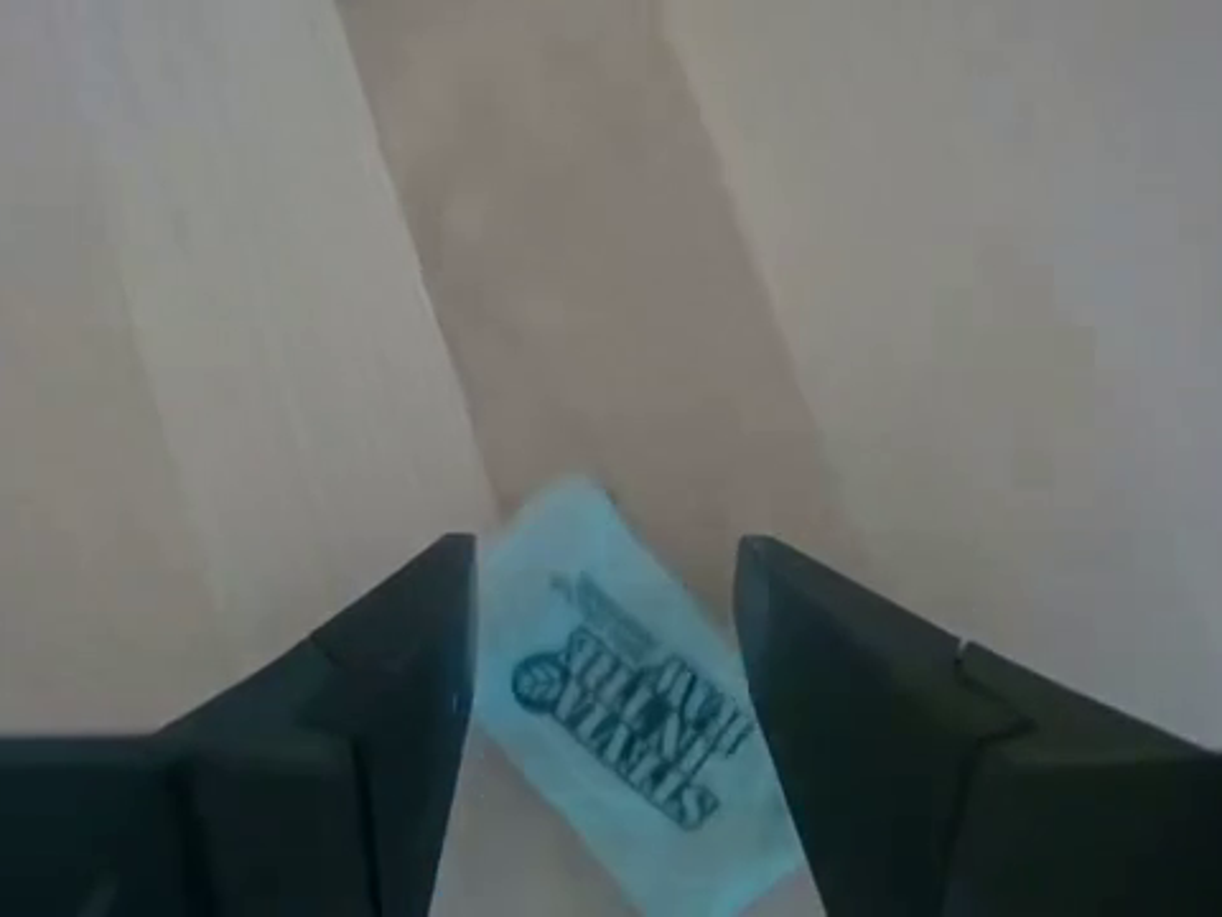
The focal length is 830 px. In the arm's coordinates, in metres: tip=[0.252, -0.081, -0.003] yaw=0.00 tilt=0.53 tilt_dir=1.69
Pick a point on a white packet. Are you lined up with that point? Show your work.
White packet: pixel (625, 673)
Where the gripper would land: (601, 595)
Error right in the image ≈ 0.003 m
Error up in the image ≈ -0.011 m
Image right, in the arm's axes = (cos(yaw), sin(yaw)) = (cos(0.00), sin(0.00)) = (1.000, 0.000)
Image up, in the arm's axes = (-sin(yaw), cos(yaw)) = (0.000, 1.000)
Move = error right * image right + error up * image up = 0.003 * (1.000, 0.000) + (-0.011) * (0.000, 1.000) = (0.003, -0.011) m
Target = tip + move = (0.252, -0.081) + (0.003, -0.011) = (0.255, -0.092) m
Length of the move = sqrt(0.003^2 + (-0.011)^2) = 0.011 m
Lined up (within 0.02 m)? 0.011 < 0.02, so yes
